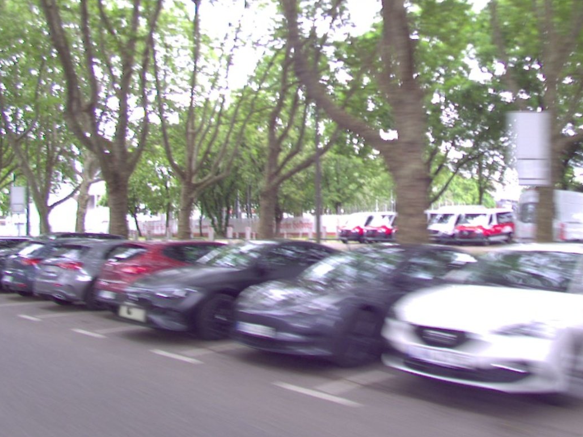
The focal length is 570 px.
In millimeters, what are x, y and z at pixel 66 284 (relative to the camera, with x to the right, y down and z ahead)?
(-4259, 1243, 11541)

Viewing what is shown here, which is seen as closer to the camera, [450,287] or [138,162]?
[450,287]

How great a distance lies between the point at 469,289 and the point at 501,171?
44.6m

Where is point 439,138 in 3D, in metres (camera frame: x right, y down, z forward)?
(10.51, -5.51, 39.07)

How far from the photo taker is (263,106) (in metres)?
34.7

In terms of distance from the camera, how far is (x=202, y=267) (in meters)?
9.07

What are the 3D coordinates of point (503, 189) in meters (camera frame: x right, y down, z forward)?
(17.90, -2.42, 45.83)

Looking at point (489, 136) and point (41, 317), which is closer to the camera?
point (41, 317)

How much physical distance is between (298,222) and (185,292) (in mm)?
51581

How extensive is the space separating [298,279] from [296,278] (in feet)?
0.40

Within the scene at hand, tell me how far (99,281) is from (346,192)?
165 feet

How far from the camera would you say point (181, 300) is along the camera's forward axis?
8.01 metres

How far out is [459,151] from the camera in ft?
70.6

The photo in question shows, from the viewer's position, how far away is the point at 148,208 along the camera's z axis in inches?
2951

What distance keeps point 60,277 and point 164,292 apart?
4790mm

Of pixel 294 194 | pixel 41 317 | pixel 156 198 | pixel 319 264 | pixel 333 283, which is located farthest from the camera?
pixel 156 198

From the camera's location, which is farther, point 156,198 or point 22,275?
point 156,198

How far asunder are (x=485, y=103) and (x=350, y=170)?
24.5 meters

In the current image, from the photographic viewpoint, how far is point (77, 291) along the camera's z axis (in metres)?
11.6

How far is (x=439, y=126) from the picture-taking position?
1549 inches

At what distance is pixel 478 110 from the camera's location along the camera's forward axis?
35452 mm

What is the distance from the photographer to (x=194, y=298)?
315 inches

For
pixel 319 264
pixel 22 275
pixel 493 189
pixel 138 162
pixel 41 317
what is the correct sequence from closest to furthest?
pixel 319 264
pixel 41 317
pixel 22 275
pixel 138 162
pixel 493 189
